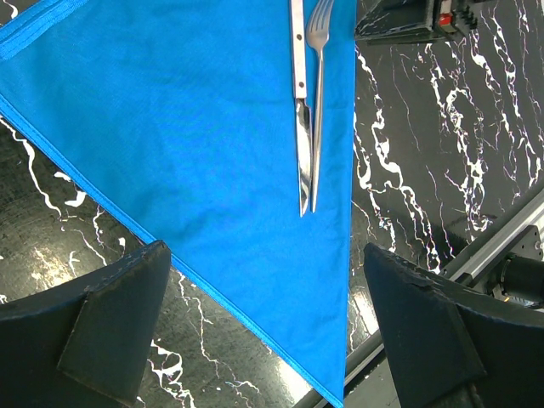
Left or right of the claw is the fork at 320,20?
right
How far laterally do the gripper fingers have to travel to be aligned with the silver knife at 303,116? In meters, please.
0.031 right
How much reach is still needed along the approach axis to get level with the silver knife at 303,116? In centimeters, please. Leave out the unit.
20.9
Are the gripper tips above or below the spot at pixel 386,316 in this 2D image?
above
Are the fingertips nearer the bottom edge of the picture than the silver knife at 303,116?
yes
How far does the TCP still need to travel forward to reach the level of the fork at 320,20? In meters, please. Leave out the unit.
0.272
